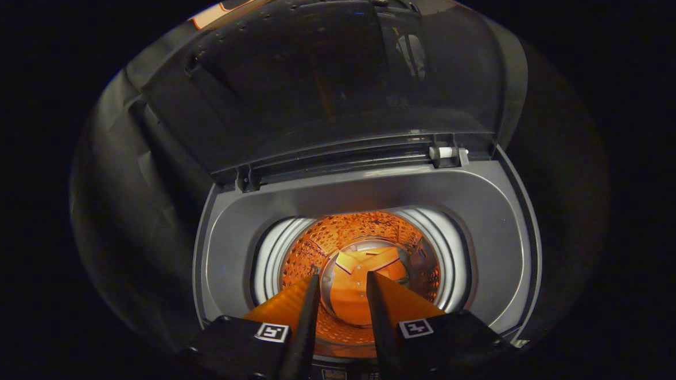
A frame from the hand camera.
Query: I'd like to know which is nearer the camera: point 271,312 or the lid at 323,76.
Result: point 271,312
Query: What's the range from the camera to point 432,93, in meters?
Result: 0.146m
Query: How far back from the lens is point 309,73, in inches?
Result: 5.7in
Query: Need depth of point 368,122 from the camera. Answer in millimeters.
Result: 185mm
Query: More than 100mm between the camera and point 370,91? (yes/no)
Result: yes
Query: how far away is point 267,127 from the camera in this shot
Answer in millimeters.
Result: 197mm
